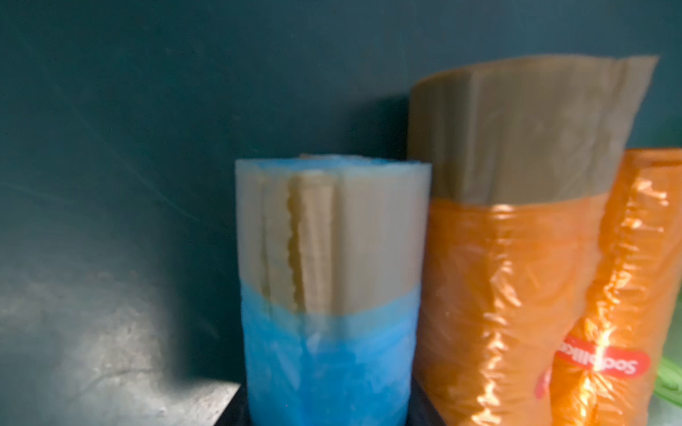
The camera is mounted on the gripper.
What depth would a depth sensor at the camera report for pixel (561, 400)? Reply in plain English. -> Estimated at 4.1 in.
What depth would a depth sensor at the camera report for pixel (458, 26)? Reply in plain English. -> Estimated at 3.9 in.
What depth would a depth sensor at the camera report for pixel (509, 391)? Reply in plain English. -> Estimated at 2.9 in.
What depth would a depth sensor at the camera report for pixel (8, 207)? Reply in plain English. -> Estimated at 2.6 in.
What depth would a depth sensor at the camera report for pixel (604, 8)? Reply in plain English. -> Estimated at 4.7 in.
